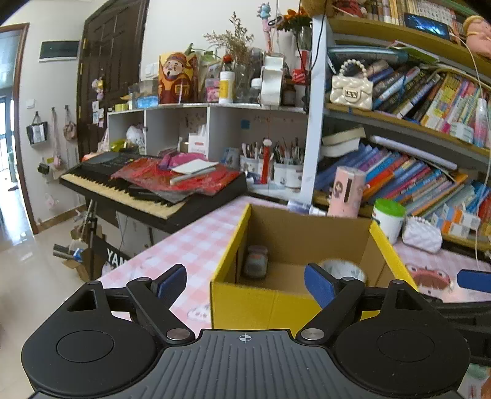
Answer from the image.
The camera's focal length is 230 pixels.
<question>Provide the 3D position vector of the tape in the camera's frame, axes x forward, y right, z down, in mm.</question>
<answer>(385, 172, 108)</answer>
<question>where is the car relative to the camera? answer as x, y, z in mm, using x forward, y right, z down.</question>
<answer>(380, 17, 84)</answer>
